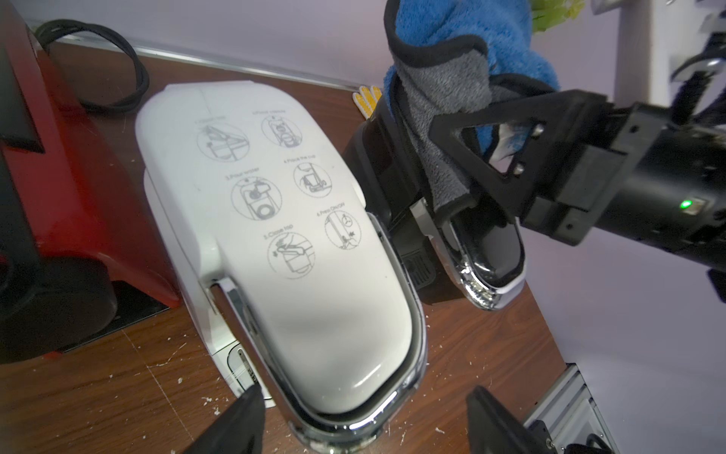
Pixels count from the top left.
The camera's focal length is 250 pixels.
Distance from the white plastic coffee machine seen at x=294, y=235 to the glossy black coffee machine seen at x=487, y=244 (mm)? about 157mm
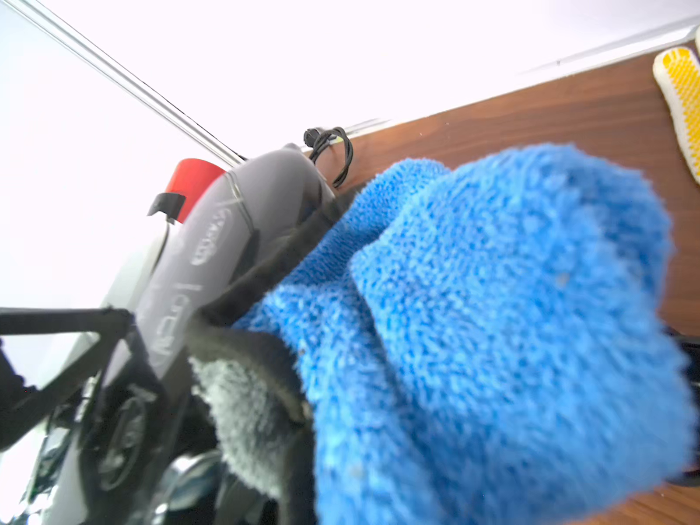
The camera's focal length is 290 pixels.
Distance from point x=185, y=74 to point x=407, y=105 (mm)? about 448mm
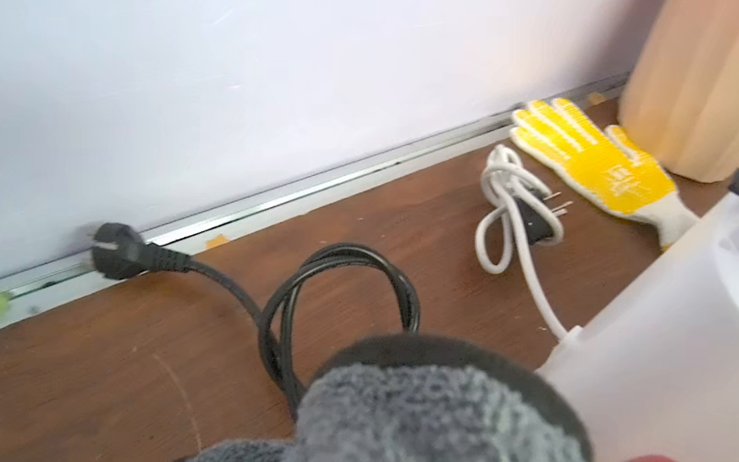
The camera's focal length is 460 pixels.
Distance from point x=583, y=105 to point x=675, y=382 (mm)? about 468mm
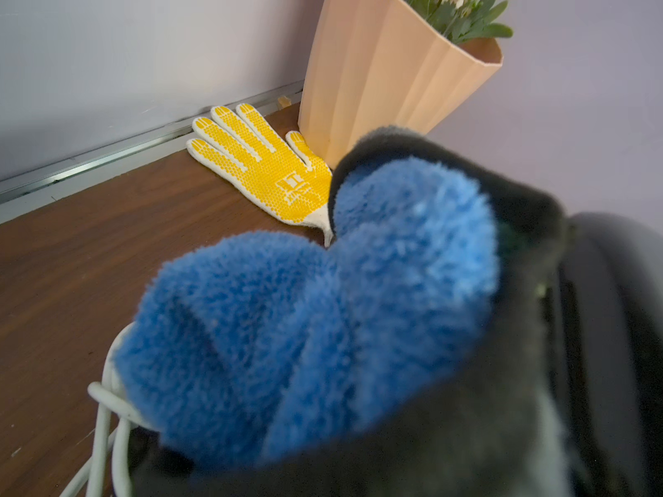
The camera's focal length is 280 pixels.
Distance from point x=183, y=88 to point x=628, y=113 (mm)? about 518mm
